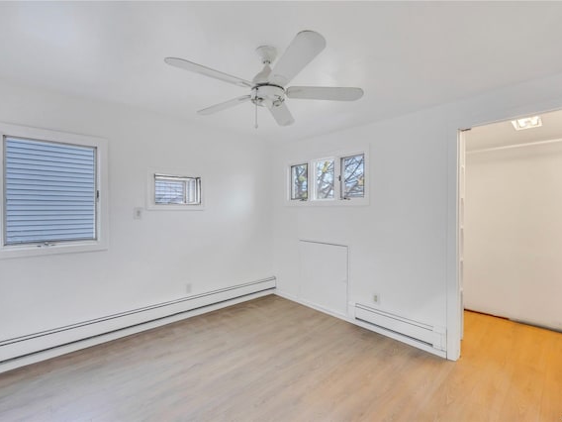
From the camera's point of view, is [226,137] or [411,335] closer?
[411,335]

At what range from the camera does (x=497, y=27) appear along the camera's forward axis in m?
1.48

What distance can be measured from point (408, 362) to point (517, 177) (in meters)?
2.59

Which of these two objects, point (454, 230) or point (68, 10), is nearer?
point (68, 10)

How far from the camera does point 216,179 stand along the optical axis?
12.0ft

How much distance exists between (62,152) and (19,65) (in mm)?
759

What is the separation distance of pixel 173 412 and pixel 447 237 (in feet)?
8.67

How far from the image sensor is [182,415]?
1779 millimetres

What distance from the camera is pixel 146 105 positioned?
278cm

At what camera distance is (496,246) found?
3.36 m

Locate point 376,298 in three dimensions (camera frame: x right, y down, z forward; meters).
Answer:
(1.10, 1.01, 3.06)

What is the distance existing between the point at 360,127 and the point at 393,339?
2.42m

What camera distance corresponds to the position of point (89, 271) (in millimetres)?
2631

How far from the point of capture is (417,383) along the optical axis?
6.89ft

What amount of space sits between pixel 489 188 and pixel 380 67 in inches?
101

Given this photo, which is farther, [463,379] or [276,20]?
[463,379]

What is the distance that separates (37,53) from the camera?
182 centimetres

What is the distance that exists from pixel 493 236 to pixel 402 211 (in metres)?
1.56

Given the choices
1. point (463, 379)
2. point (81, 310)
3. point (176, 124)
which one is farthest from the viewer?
point (176, 124)

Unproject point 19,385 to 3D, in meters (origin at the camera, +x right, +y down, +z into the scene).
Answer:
(-2.01, 1.34, 2.05)

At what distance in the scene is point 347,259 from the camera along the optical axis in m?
3.33

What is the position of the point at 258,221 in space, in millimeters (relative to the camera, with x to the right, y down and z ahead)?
(-350, 163, 4189)

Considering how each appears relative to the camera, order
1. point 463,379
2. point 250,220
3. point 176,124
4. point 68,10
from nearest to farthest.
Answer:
point 68,10
point 463,379
point 176,124
point 250,220
